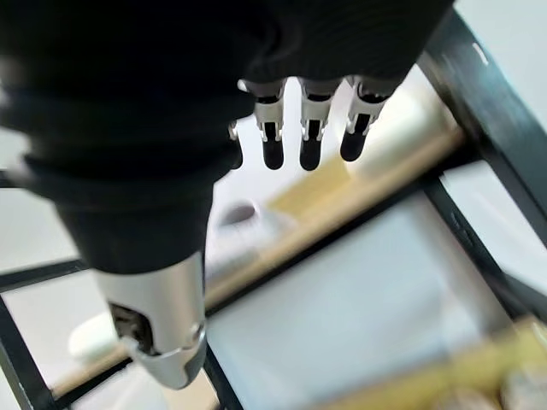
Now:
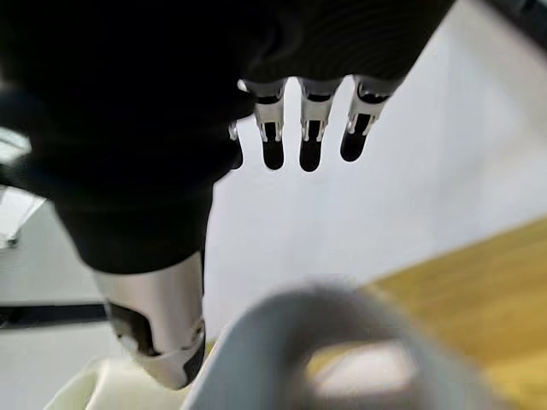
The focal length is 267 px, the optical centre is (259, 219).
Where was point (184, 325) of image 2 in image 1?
on the gripper
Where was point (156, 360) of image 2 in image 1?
on the gripper
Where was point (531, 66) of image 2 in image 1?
hidden
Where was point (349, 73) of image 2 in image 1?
on the gripper
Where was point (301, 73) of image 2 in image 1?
on the gripper
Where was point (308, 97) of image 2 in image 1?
on the gripper
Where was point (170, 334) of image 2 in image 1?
on the gripper
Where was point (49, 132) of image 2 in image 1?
on the gripper
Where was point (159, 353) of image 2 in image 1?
on the gripper
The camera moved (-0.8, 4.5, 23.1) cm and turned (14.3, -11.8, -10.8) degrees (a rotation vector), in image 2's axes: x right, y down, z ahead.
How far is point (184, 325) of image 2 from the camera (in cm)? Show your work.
Match in image 1: it moves with the camera, so can't triangulate
Depth ≈ 7.0 cm
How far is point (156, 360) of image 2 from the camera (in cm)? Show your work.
Match in image 1: it moves with the camera, so can't triangulate
Depth ≈ 7.1 cm
